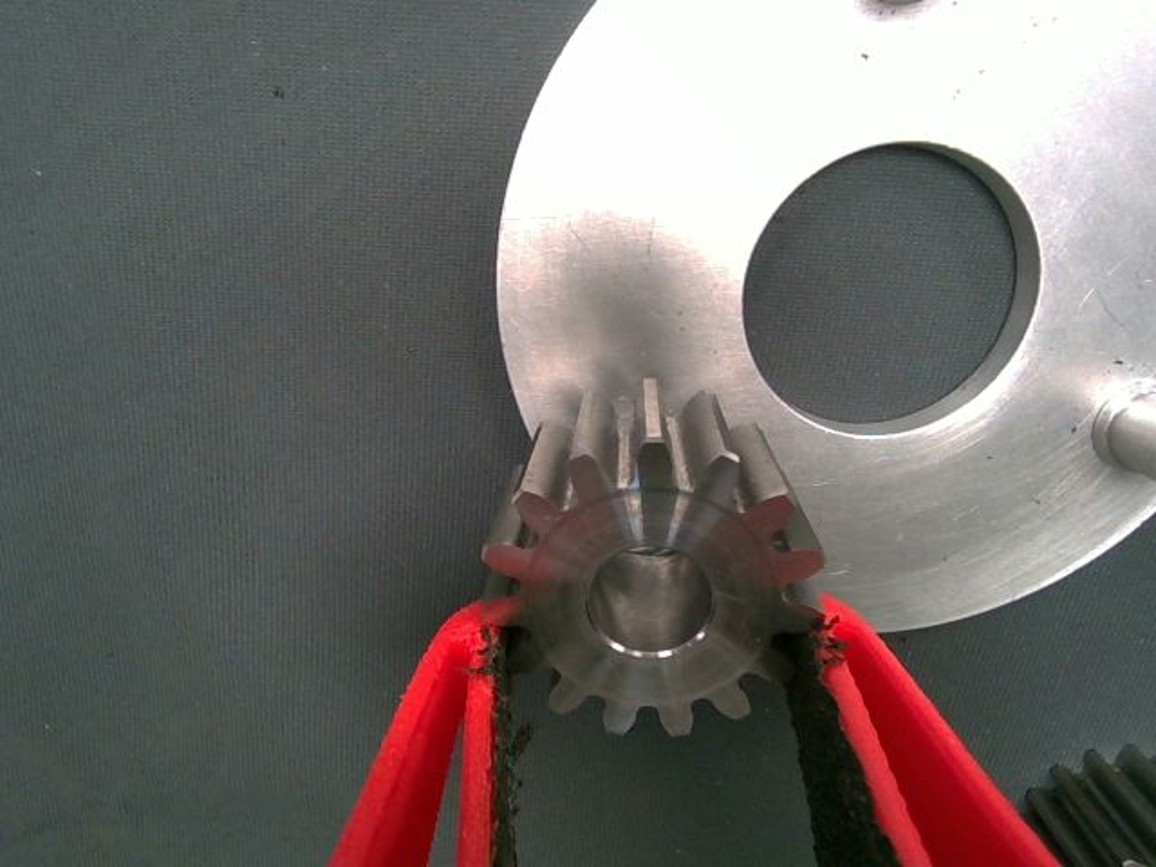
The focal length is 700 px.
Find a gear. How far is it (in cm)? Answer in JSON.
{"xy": [652, 537], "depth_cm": 8.0}
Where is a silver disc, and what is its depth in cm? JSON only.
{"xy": [683, 116], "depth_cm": 11.2}
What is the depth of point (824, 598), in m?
0.086
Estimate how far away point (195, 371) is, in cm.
13.9
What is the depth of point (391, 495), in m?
0.146
